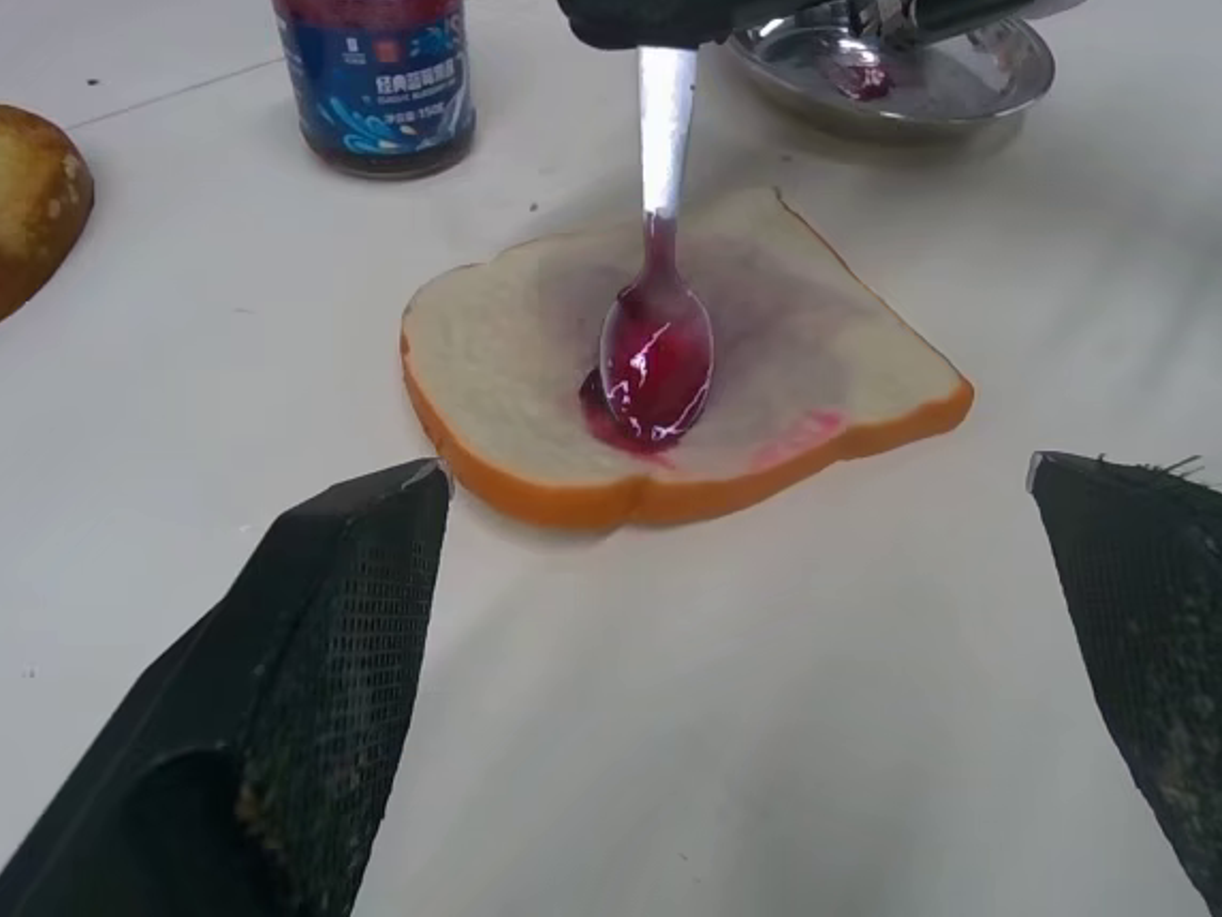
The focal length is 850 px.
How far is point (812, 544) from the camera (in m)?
0.203
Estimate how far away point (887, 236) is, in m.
0.291
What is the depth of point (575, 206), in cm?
28.3
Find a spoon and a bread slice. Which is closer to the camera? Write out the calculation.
Spoon: at (659, 330), depth: about 19.9 cm
Bread slice: at (825, 381), depth: about 22.3 cm
Compare the depths: 19.9 < 22.3
Closer to the camera: spoon
